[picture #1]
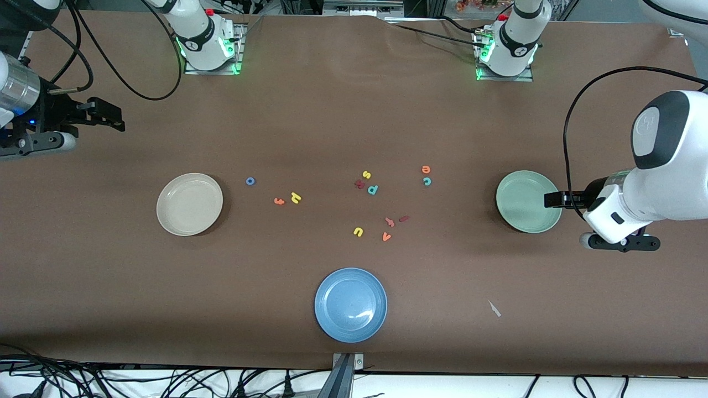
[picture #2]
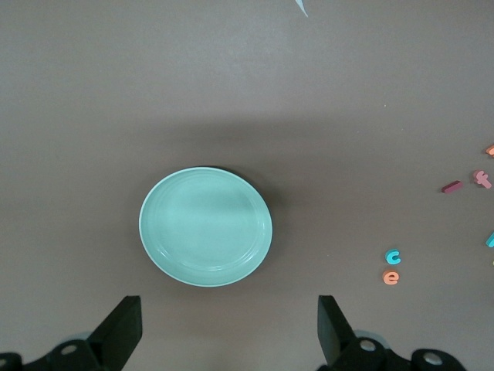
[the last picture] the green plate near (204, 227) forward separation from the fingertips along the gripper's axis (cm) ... 30.3
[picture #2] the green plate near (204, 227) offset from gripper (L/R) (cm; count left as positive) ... +6.0
